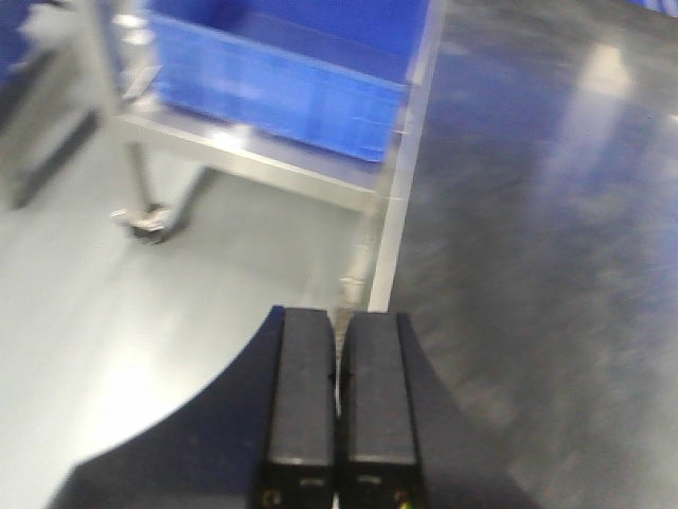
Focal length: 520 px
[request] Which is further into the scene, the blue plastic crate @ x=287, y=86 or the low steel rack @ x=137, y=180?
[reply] the low steel rack
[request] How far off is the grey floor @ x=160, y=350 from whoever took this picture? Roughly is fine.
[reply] 1.04 meters
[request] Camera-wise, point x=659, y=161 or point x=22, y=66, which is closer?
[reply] point x=659, y=161
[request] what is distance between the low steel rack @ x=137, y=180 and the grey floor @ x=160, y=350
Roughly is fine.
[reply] 0.34 meters
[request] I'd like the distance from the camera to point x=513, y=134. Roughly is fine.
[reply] 0.37 meters
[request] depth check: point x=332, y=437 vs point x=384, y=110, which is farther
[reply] point x=384, y=110
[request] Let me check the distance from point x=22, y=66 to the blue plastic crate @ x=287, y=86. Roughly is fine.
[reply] 0.82 meters
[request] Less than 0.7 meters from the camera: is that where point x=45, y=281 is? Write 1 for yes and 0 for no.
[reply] 0
